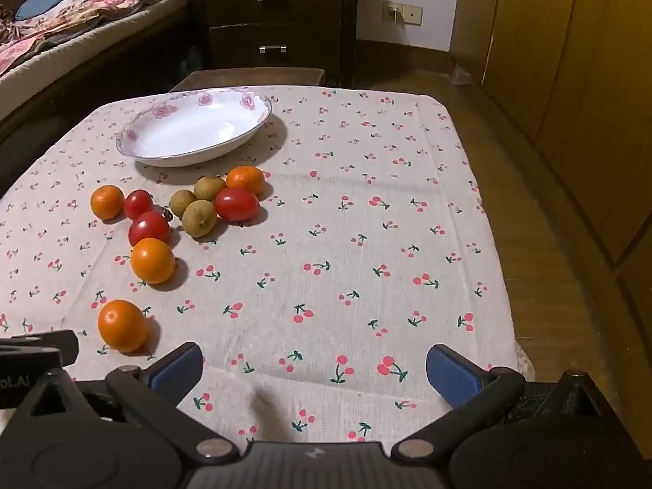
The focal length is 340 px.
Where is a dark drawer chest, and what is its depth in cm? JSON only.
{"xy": [284, 10], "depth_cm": 89.3}
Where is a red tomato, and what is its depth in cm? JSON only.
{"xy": [233, 204], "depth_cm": 26.9}
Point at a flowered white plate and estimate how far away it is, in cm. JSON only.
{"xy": [195, 127], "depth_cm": 39.0}
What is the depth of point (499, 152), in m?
0.88
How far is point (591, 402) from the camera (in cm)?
6.1
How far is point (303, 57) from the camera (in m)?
1.03
